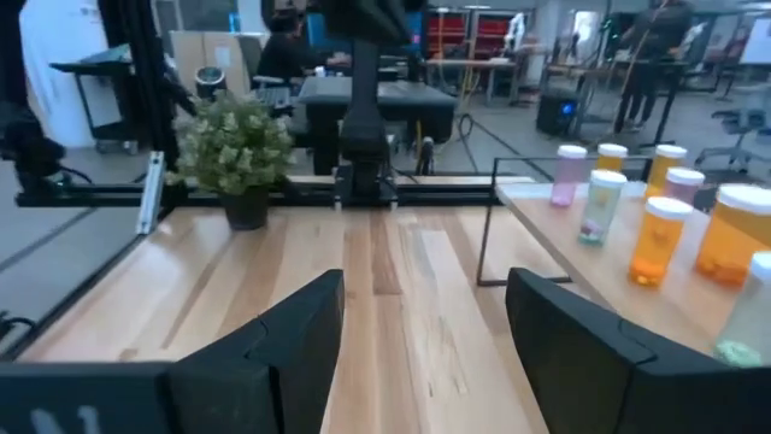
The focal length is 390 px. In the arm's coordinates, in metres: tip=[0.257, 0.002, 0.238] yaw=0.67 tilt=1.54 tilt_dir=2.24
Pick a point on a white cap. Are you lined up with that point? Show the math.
White cap: pixel (667, 209)
Spot straight below the gripper: below the picture
Gap right in the picture ≈ 0.181 m
Gap up in the picture ≈ 0.155 m
Picture right, in the arm's axes = (cos(yaw), sin(yaw)) = (cos(0.67), sin(0.67)) = (0.784, 0.621)
Picture up, in the arm's axes = (-sin(yaw), cos(yaw)) = (-0.621, 0.784)
Move = gap right × picture right + gap up × picture up = 0.181 × (0.784, 0.621) + 0.155 × (-0.621, 0.784) = (0.046, 0.234) m
Target = tip + move = (0.257, 0.002) + (0.046, 0.234) = (0.303, 0.236) m
Length of the move = √(0.046² + 0.234²) = 0.238 m
Lined up (within 0.02 m)? 0.238 ≥ 0.02, so no
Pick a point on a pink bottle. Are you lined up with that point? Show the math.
Pink bottle: pixel (571, 163)
Spot straight below the gripper: below the picture
Gap right in the picture ≈ 0.177 m
Gap up in the picture ≈ 0.297 m
Picture right, in the arm's axes = (cos(yaw), sin(yaw)) = (cos(0.67), sin(0.67)) = (0.784, 0.621)
Picture up, in the arm's axes = (-sin(yaw), cos(yaw)) = (-0.621, 0.784)
Move = gap right × picture right + gap up × picture up = 0.177 × (0.784, 0.621) + 0.297 × (-0.621, 0.784) = (-0.046, 0.343) m
Target = tip + move = (0.257, 0.002) + (-0.046, 0.343) = (0.211, 0.345) m
Length of the move = √((-0.046)² + 0.343²) = 0.346 m
Lined up (within 0.02 m)? 0.346 ≥ 0.02, so no
